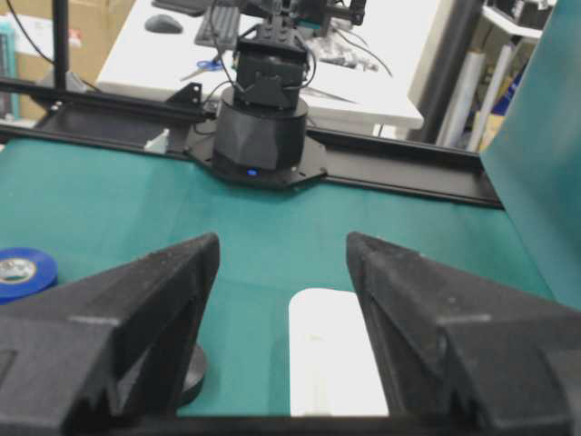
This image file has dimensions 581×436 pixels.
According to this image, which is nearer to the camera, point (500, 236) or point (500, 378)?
point (500, 378)

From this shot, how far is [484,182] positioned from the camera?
95.1 centimetres

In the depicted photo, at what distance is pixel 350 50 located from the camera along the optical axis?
1639mm

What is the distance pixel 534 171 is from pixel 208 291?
2.403 ft

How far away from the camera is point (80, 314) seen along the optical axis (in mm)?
74

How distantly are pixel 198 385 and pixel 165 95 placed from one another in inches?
43.69

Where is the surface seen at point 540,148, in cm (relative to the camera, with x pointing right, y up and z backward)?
(31.8, 9.8, -74.1)

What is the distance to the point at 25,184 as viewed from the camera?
0.700m

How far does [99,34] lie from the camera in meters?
2.244

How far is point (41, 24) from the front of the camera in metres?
2.245

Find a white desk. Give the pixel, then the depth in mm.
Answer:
(356, 111), 1294 mm

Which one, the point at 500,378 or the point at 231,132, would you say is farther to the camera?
the point at 231,132

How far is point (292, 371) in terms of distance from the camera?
0.459 meters

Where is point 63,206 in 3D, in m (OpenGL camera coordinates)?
(-0.256, 0.023, -0.674)

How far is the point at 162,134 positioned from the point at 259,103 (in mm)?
150

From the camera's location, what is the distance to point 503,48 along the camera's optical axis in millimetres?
2441

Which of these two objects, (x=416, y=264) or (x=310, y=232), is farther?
(x=310, y=232)
